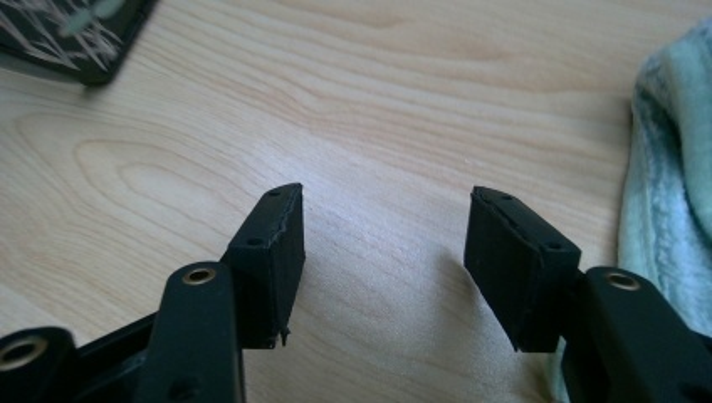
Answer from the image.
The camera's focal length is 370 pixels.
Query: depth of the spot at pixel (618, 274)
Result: 6.5 centimetres.
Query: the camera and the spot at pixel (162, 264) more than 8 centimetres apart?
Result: yes
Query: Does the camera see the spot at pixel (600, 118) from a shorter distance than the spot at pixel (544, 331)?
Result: no
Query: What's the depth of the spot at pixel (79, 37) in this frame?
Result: It's 13.6 centimetres away.
